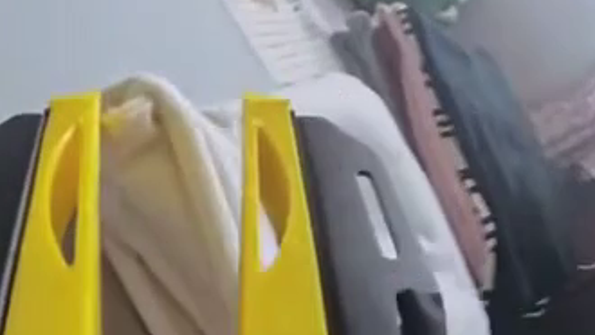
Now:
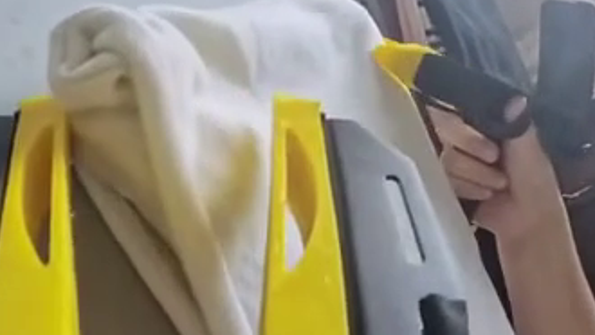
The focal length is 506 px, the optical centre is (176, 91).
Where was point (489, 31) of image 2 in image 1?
[496, 108]
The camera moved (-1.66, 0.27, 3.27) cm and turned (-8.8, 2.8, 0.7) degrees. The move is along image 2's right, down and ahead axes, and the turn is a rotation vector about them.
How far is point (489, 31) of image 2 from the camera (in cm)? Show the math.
In image 1: (496, 108)
Lens distortion: too large to triangulate
Depth by eye ≈ 78.1 cm
